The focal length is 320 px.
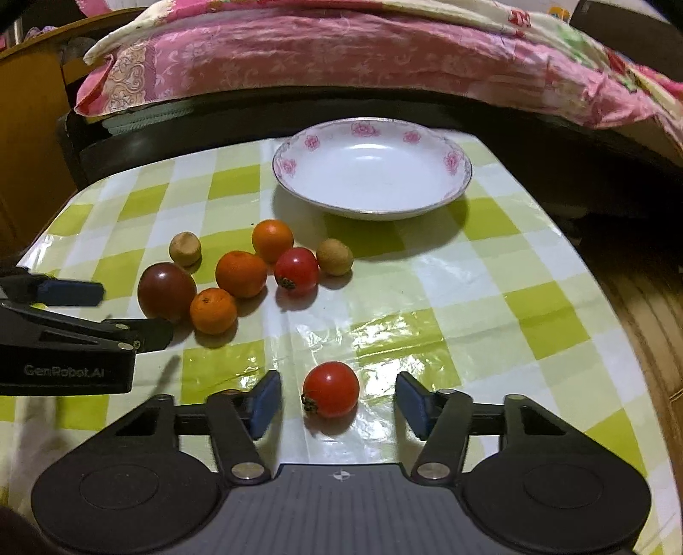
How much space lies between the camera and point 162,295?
0.579 feet

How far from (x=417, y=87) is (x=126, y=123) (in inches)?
16.10

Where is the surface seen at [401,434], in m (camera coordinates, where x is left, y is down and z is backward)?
(-0.030, 0.069, -0.153)

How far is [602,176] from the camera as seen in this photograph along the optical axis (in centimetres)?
40.5

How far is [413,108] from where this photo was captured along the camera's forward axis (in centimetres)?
34.0

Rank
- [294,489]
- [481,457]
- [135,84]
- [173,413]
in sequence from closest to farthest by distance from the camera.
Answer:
[294,489]
[173,413]
[481,457]
[135,84]

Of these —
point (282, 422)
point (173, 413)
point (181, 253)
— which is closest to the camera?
point (173, 413)

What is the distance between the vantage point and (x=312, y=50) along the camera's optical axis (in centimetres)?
28.7

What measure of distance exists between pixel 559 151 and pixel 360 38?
349 millimetres

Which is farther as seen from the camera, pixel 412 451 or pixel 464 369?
pixel 464 369

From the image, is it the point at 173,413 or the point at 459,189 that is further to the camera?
the point at 459,189

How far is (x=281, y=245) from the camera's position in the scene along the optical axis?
220 millimetres

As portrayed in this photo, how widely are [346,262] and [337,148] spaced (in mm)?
176

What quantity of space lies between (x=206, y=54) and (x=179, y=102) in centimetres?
7.6

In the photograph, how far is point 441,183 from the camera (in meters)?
0.273

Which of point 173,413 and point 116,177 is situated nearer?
point 173,413

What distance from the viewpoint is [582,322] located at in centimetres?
18.4

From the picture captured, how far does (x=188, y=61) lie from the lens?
0.898 ft

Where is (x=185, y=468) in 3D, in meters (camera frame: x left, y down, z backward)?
(0.032, 0.034, -0.051)

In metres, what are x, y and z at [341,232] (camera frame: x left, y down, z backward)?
(0.003, -0.055, -0.250)

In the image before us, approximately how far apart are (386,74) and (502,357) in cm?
34.7

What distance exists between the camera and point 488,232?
0.806 ft

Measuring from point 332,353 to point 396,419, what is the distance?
55 mm
